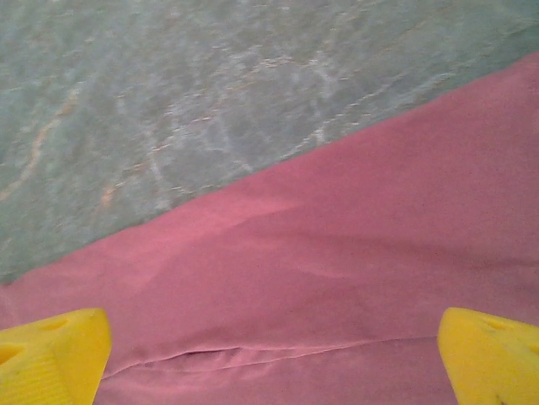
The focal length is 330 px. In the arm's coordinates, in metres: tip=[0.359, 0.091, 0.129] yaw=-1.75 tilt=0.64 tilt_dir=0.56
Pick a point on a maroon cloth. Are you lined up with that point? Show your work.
Maroon cloth: at (354, 254)
Spot straight below the gripper: (360, 260)
Error right in the image ≈ -0.004 m
Error up in the image ≈ 0.003 m
Image right, in the arm's axes = (cos(yaw), sin(yaw)) = (cos(-1.75), sin(-1.75)) = (-0.178, -0.984)
Image up, in the arm's axes = (-sin(yaw), cos(yaw)) = (0.984, -0.178)
Move = error right × image right + error up × image up = -0.004 × (-0.178, -0.984) + 0.003 × (0.984, -0.178) = (0.004, 0.003) m
Target = tip + move = (0.359, 0.091) + (0.004, 0.003) = (0.363, 0.094) m
Distance to move = √(0.004² + 0.003²) = 0.005 m
Lined up (within 0.02 m)? 0.005 < 0.02, so yes
